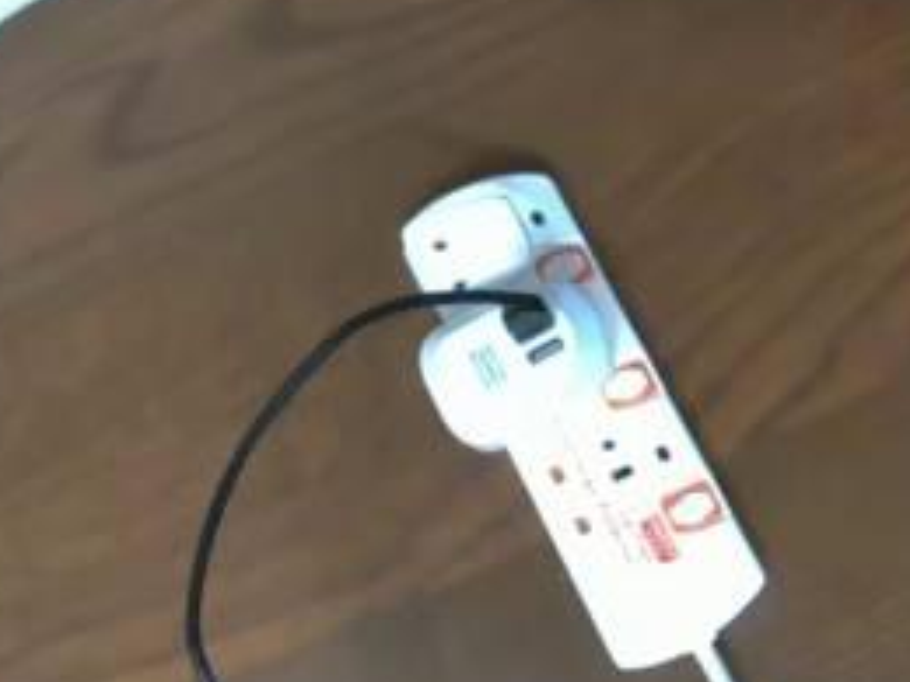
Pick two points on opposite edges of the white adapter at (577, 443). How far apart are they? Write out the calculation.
Actual span: about 20.7 cm
Endpoints: (443, 196), (690, 652)
Span in the image = sqrt((690 - 443)^2 + (652 - 196)^2) = 519 px
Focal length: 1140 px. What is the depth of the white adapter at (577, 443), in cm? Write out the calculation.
Depth = focal length * actual span / span in the image = 1140 * 20.7 / 519 = 45.5 cm
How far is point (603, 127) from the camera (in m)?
0.482
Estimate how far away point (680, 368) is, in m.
0.464
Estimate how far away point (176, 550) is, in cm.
51.8
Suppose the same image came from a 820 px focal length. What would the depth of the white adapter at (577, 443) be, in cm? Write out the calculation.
Depth = focal length * actual span / span in the image = 820 * 20.7 / 519 = 32.7 cm
